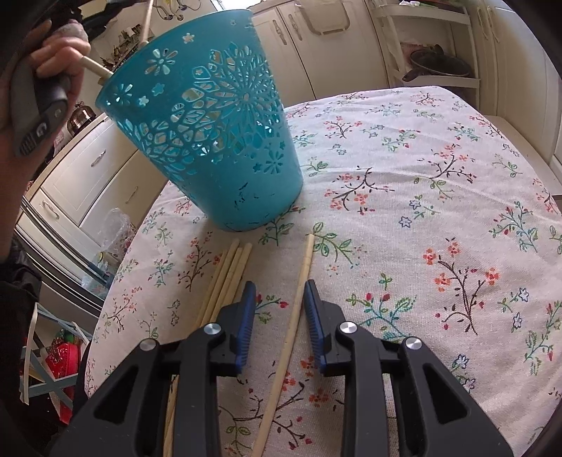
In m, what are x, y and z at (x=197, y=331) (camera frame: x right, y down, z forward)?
(-0.033, 0.038, 0.076)

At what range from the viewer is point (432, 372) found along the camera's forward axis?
0.158 ft

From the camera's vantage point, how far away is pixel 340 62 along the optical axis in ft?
2.26

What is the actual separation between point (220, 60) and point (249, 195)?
96mm

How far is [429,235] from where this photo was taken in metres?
0.12

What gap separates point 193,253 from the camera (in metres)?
0.19

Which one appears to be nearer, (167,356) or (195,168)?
(167,356)

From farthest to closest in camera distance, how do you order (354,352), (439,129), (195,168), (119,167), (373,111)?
(119,167), (373,111), (439,129), (195,168), (354,352)

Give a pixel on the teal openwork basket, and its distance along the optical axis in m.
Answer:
(214,134), 0.113 m

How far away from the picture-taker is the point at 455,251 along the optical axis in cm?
10.1

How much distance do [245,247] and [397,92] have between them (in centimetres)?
32.1

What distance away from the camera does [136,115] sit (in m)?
0.09

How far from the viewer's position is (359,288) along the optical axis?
0.12m

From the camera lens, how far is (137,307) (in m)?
0.17

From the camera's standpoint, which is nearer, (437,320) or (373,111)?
(437,320)

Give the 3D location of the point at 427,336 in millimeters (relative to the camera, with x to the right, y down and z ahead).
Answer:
(74, 51, 82)

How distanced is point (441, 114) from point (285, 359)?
30.4 centimetres

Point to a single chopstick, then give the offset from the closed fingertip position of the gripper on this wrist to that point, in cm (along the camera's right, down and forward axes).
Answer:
(293,327), offset (0.6, 1.6, -1.2)

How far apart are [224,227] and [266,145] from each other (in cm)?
8.5
